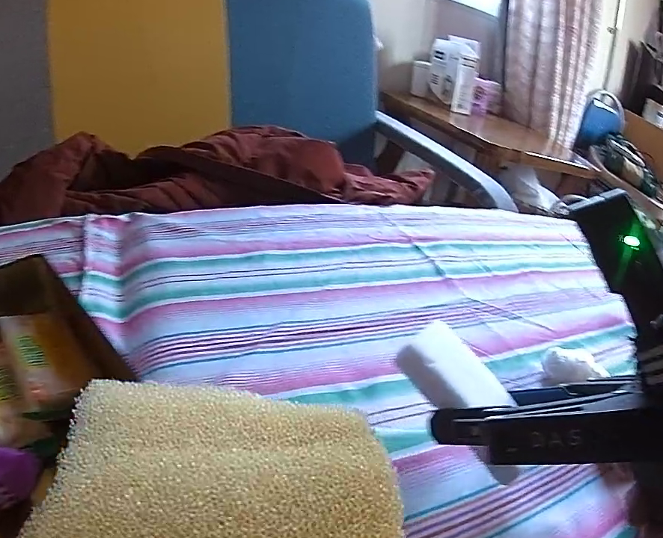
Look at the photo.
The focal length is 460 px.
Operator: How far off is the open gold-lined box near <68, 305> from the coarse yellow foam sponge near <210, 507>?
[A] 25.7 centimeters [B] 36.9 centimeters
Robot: A
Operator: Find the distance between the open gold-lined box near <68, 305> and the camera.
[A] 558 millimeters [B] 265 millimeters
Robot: B
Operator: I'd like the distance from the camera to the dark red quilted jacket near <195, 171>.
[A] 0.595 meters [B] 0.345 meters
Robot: A
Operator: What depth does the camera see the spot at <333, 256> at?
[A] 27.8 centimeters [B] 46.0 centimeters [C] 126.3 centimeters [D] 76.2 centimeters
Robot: B
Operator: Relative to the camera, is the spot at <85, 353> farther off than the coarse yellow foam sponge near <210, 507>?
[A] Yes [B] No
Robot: A
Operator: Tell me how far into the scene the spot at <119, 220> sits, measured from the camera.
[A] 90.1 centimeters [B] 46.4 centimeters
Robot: B
